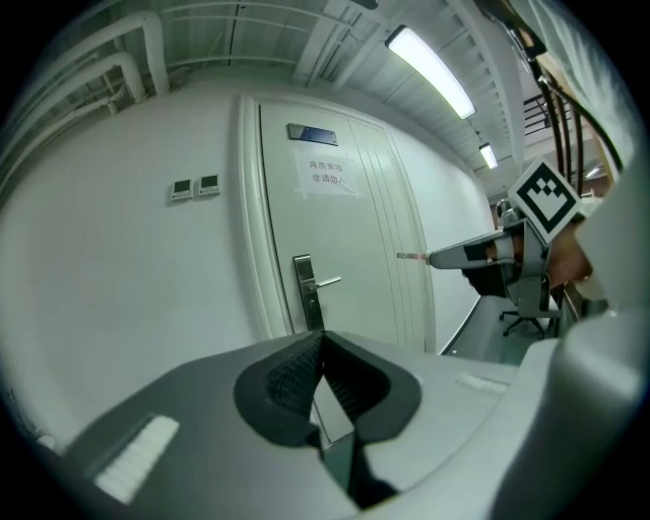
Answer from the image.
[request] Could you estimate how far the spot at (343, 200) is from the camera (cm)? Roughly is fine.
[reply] Its depth is about 71 cm.
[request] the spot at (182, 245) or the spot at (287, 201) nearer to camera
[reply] The spot at (182, 245) is closer.
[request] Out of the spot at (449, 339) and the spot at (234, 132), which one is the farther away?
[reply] The spot at (449, 339) lies farther out.
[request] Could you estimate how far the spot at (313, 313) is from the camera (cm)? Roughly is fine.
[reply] It's 59 cm away.
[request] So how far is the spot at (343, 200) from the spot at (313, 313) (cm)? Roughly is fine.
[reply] Close to 53 cm.
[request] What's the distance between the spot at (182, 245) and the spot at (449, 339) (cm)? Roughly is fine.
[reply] My estimate is 194 cm.
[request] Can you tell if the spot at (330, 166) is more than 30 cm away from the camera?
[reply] yes
